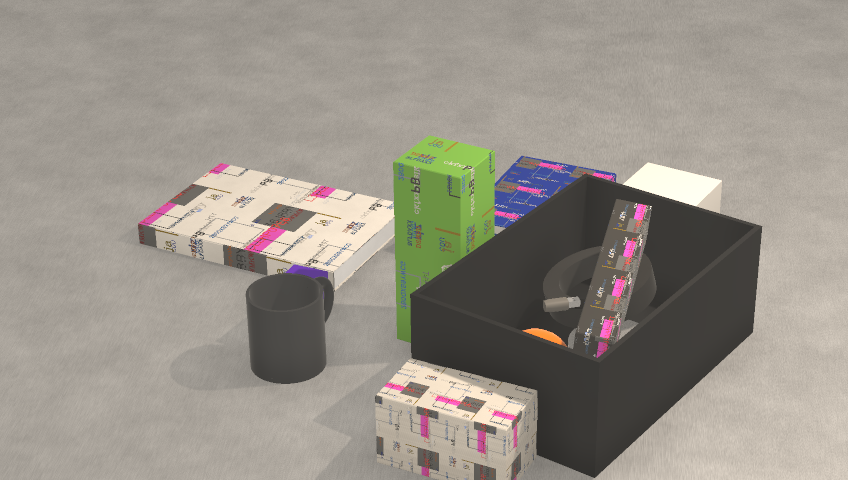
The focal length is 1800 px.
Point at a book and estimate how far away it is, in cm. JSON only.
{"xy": [271, 224], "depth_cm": 195.1}
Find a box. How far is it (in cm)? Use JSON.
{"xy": [455, 424], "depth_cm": 154.1}
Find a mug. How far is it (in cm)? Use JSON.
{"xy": [288, 326], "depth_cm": 168.7}
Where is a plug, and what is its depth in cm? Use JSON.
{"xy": [560, 304], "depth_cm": 170.6}
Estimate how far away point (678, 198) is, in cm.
193.0
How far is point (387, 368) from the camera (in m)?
1.74
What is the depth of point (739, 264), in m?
1.71
